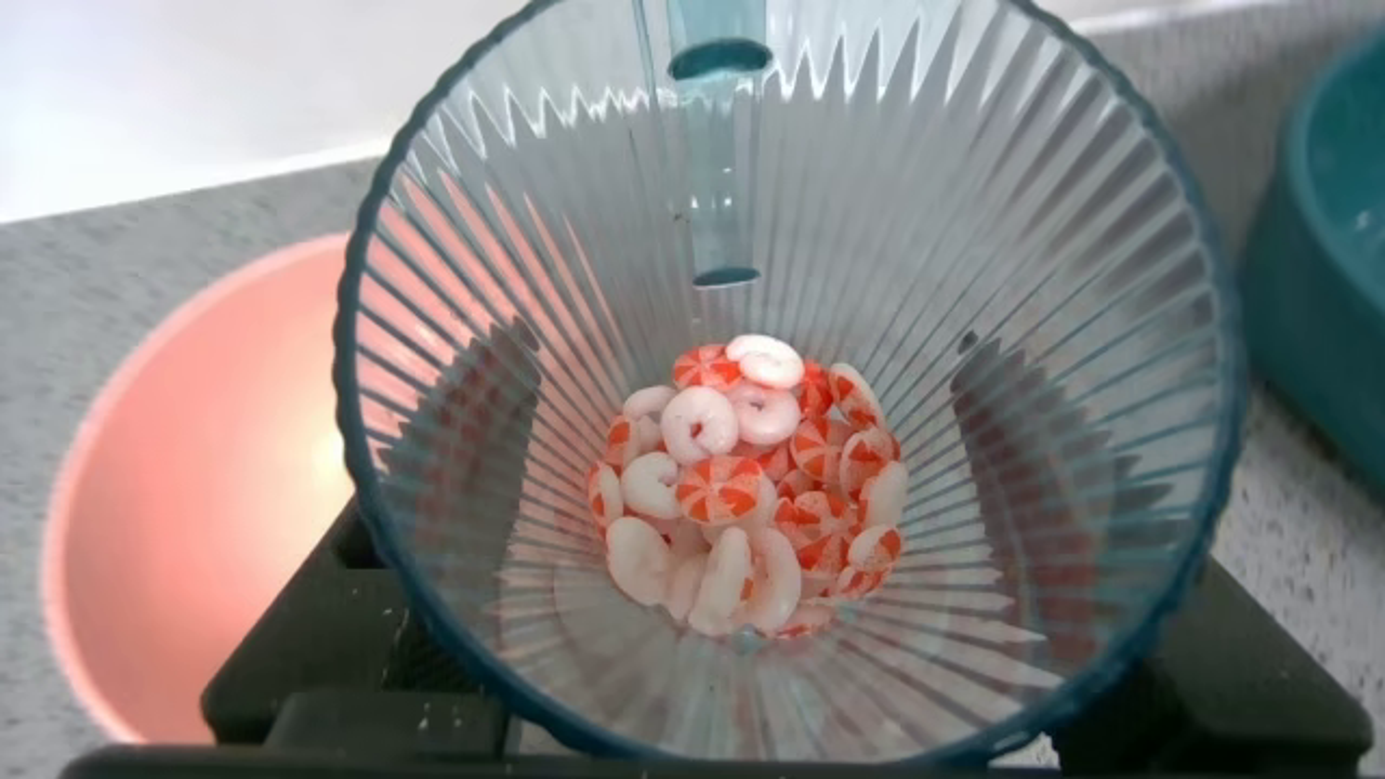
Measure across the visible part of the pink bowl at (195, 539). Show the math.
True size: about 13.4 cm
Opposite edges: (78, 697), (344, 236)
Size in pixels = sqrt((344 - 78)^2 + (697 - 236)^2) = 532 px
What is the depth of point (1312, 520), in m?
0.226
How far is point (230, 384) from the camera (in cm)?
21.4
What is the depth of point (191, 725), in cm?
17.0
